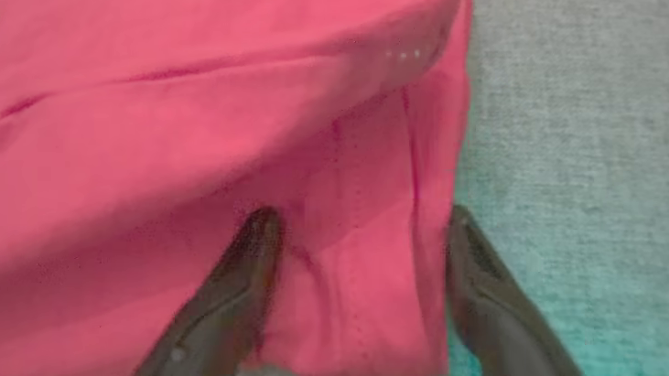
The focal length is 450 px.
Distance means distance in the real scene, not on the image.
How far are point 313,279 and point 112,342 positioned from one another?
4.4 cm

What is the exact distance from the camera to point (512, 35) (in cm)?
11.6

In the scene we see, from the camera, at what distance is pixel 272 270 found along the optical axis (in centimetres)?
9.4

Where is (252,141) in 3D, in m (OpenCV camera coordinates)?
(-0.015, -0.009, 0.085)

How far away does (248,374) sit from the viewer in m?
0.09

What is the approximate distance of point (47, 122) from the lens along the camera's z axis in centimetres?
10.3

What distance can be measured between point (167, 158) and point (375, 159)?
43mm

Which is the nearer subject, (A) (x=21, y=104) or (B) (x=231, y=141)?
(B) (x=231, y=141)

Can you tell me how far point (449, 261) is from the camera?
88 millimetres

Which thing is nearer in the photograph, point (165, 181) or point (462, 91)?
point (165, 181)

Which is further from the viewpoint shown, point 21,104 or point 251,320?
point 21,104

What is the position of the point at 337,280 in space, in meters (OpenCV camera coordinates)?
(0.001, 0.019, 0.091)

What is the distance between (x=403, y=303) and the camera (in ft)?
0.28

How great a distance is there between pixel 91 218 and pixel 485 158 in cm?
8.4

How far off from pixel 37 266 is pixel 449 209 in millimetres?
86

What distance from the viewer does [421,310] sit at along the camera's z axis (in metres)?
0.09

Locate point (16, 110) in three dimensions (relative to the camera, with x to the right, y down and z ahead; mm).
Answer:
(-78, -19, 111)

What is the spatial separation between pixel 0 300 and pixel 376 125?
88 mm

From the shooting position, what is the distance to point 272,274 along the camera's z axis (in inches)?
3.68

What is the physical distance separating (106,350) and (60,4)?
0.10m

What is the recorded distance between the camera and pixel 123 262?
0.323 ft
